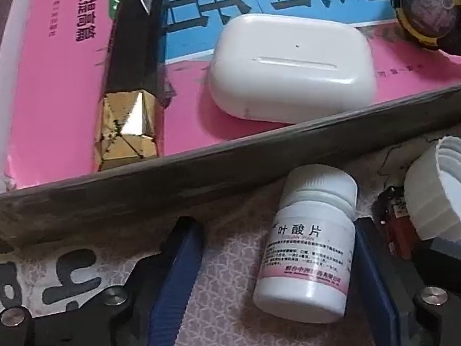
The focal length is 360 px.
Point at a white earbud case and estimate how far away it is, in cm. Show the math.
Position in the image: (291, 66)
Edge pixels: (210, 63), (376, 78)
Size in the image = √((376 - 210)² + (78 - 63)²) = 167 px
Physical size ≈ 5.7 cm
Distance from the camera = focal length · physical size / size in the image = 360 · 5.7 / 167 = 12.3 cm
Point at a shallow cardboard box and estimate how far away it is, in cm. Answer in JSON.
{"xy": [227, 163], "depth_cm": 9.8}
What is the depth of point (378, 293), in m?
0.083
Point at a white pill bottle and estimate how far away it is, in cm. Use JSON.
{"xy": [306, 246], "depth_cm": 9.8}
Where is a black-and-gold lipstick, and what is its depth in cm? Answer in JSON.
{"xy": [128, 81], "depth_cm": 10.9}
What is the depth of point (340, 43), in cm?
12.7
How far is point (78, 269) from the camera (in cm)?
10.0
